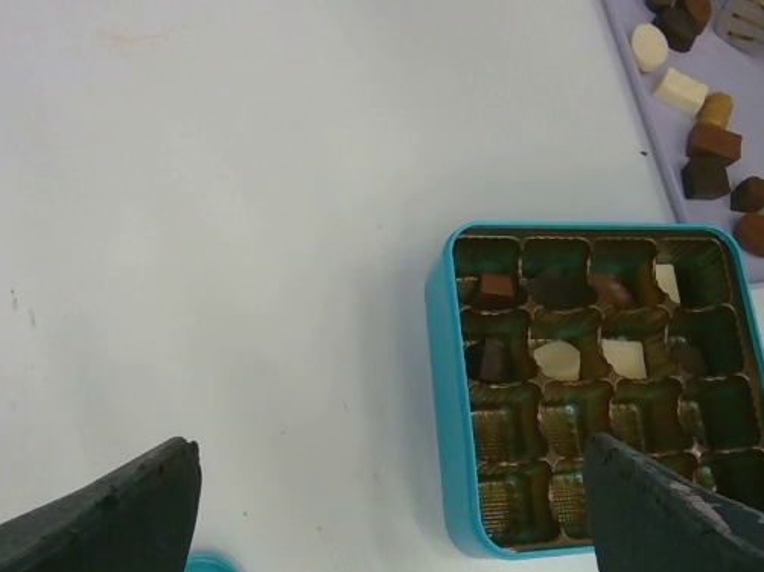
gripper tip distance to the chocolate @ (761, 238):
0.401 metres
